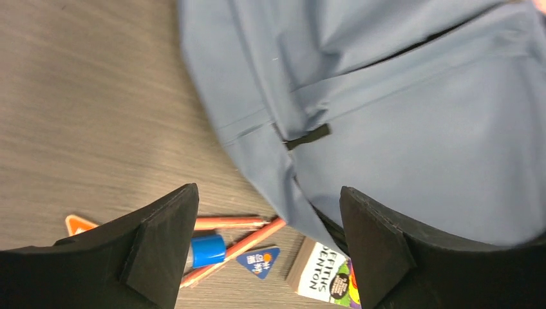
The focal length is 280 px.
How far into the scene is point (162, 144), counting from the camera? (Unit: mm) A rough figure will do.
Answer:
The camera is 253 millimeters from point (162, 144).
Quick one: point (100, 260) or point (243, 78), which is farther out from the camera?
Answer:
Point (243, 78).
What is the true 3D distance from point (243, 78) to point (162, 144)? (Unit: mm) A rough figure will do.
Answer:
About 95 millimeters apart.
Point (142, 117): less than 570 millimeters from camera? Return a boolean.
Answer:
True
